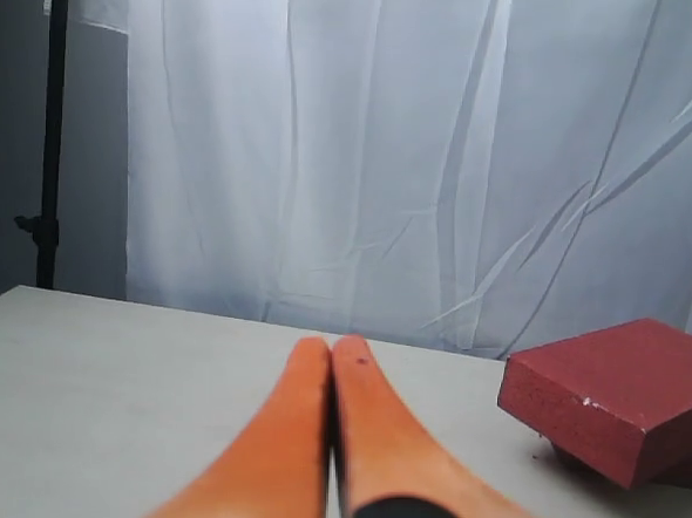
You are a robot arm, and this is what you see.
- Is the tilted brick left or right of the robot hand?
- Right
- in gripper frame, up/down to the tilted brick? Answer in centimeters.
- 21.5 cm down
- how far forward along the approach axis is the tilted brick relative to the finger tips
Answer in centimeters.
- 28.4 cm
